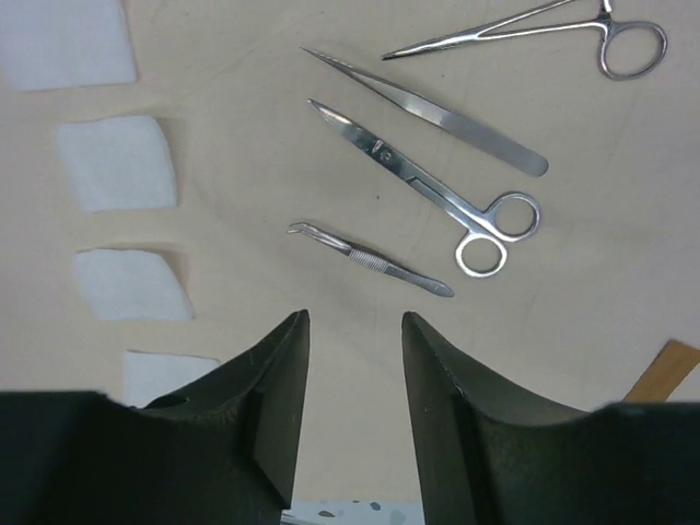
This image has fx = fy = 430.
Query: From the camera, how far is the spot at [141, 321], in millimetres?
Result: 279 mm, roughly.
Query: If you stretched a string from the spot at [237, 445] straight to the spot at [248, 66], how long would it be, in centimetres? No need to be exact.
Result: approx 20 cm
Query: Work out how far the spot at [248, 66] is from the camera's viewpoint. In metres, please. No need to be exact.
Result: Roughly 0.21 m from the viewpoint.
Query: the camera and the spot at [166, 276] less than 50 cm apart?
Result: yes
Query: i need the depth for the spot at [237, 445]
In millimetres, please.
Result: I'd say 62 mm.
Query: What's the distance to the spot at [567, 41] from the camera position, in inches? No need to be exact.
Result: It's about 8 in away.
